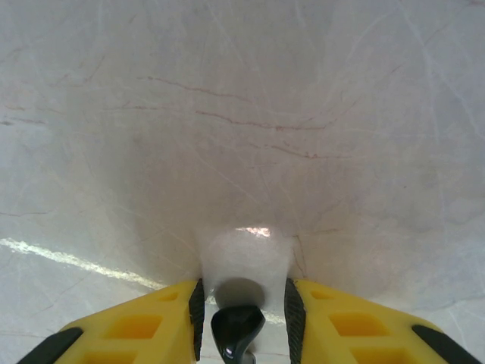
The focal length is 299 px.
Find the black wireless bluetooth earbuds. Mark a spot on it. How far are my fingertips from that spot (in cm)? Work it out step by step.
Where the fingertips would meet: at (243, 295), depth ≈ 9.3 cm
Black wireless bluetooth earbuds: at (237, 330), depth ≈ 8.8 cm
Ahead = object depth - fingertip depth = 8.8 - 9.3 = -0.5 cm
Right of the fingertips ≈ -0.2 cm
Down from the fingertips ≈ 0.9 cm
Distance = √(ahead² + right² + down²) = √((-0.5)² + (-0.2)² + 0.9²) = 1.0 cm
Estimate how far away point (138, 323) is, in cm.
7.0
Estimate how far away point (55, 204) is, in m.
0.08
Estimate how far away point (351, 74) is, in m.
0.06
